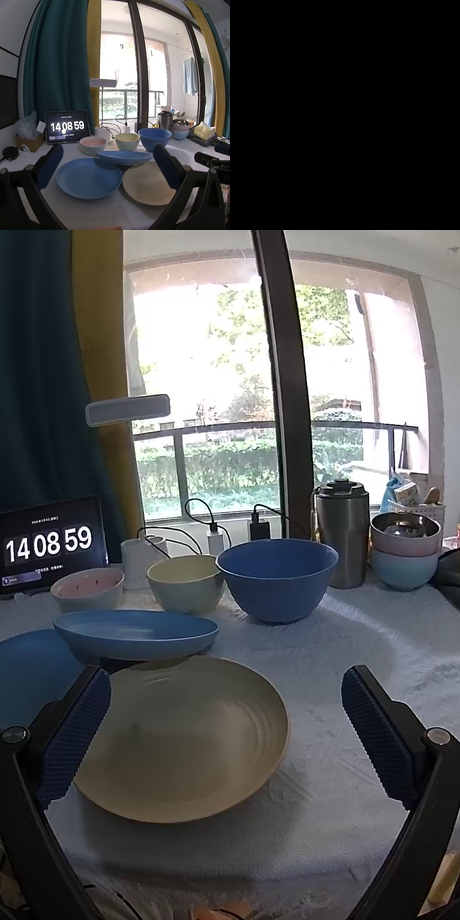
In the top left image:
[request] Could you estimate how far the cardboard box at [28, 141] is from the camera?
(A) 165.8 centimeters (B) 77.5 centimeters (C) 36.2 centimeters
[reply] (C)
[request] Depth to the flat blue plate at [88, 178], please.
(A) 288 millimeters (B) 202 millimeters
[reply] (A)
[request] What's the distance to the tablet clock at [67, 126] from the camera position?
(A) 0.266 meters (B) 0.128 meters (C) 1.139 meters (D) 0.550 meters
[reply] (D)
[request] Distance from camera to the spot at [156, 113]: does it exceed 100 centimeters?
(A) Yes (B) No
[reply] (A)
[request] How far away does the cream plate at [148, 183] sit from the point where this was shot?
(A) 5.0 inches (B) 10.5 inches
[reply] (B)
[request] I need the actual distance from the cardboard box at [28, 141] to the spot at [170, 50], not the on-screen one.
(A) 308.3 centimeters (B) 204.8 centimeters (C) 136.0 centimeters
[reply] (A)
